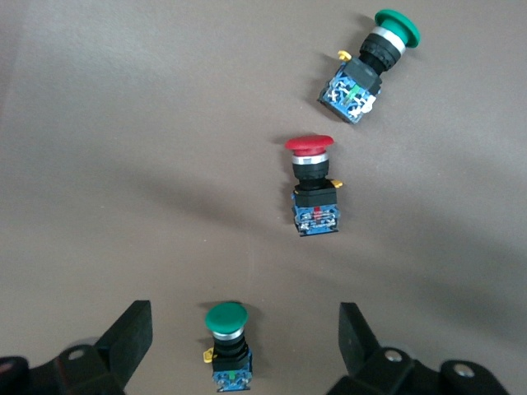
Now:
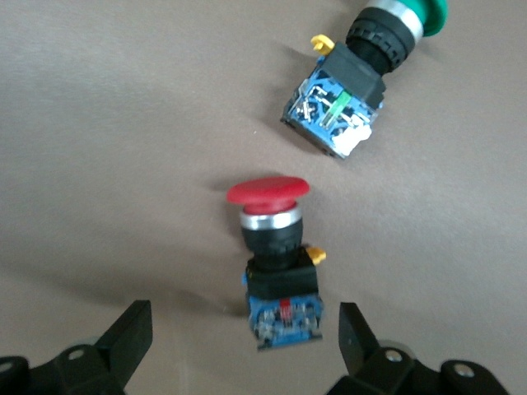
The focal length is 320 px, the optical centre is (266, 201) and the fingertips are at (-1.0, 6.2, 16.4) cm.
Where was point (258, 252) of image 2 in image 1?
[302, 178]
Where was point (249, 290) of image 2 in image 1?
[295, 201]
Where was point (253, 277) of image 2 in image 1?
[299, 193]
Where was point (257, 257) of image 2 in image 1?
[301, 182]
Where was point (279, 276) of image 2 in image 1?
[314, 193]
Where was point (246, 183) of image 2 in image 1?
[295, 138]
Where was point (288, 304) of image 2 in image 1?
[319, 210]
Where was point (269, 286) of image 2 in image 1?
[308, 198]
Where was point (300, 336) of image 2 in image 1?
[325, 229]
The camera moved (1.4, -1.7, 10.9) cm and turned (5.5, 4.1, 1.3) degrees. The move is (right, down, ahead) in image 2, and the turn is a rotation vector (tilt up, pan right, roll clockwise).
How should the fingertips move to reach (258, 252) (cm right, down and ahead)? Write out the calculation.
Match in image 1: (302, 178)
Lens distortion: small
With the camera's turn undone = (302, 178) rotated by (-5.5, -4.1, -1.3) degrees = (279, 208)
Disparity in y = 208 - 252 = -44 px
Pixels from centre = 208 - 201 = 7 px
Depth = (focal length * move down - pixels from centre * move ahead) / disparity = (320 * (-1.7) - 7 * 10.9) / (-44) = (-544 - 76.3) / (-44) = -620.3 / (-44) = 14.1 cm
Right of the camera = (x - centre x) * depth / focal length = (258 - 266) * 14.1 / 320 = -0.4 cm
Down from the camera = (y - centre y) * depth / focal length = (252 - 201) * 14.1 / 320 = 2.2 cm
From the fingertips = (right, down, depth) - fingertips = (-0.4, 2.2, 14.1) - (-1.0, 6.2, 16.4) = (0.6, -4.0, -2.3) cm
Between the fingers? no
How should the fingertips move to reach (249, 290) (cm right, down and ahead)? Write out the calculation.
Match in image 1: (295, 201)
Lens distortion: small
With the camera's turn undone = (295, 201) rotated by (-5.5, -4.1, -1.3) degrees = (272, 231)
Disparity in y = 231 - 290 = -59 px
Pixels from centre = 231 - 201 = 30 px
Depth = (focal length * move down - pixels from centre * move ahead) / disparity = (320 * (-1.7) - 30 * 10.9) / (-59) = (-544 - 327) / (-59) = -871 / (-59) = 14.8 cm
Right of the camera = (x - centre x) * depth / focal length = (249 - 266) * 14.8 / 320 = -0.8 cm
Down from the camera = (y - centre y) * depth / focal length = (290 - 201) * 14.8 / 320 = 4.1 cm
From the fingertips = (right, down, depth) - fingertips = (-0.8, 4.1, 14.8) - (-1.0, 6.2, 16.4) = (0.2, -2.1, -1.6) cm
Between the fingers? no
